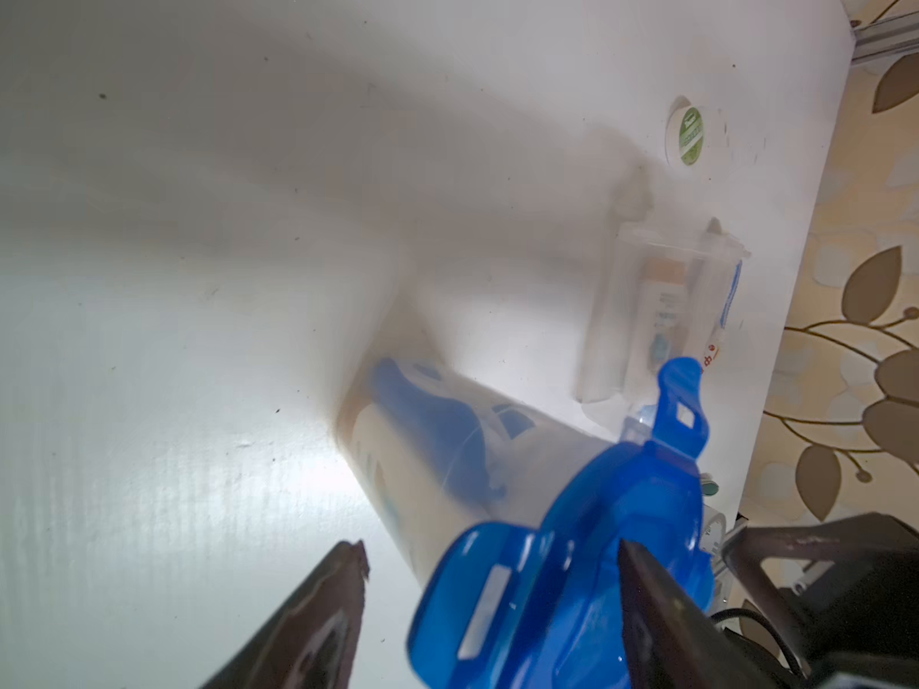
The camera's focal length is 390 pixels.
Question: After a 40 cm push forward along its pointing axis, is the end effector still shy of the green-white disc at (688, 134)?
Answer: No.

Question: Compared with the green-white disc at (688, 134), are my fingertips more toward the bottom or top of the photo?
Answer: The fingertips are nearer the bottom of the photo than the green-white disc at (688, 134).

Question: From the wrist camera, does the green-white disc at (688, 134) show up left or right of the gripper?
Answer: From what I can see, right.

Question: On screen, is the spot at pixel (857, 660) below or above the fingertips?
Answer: In the image, the spot at pixel (857, 660) is below the fingertips.

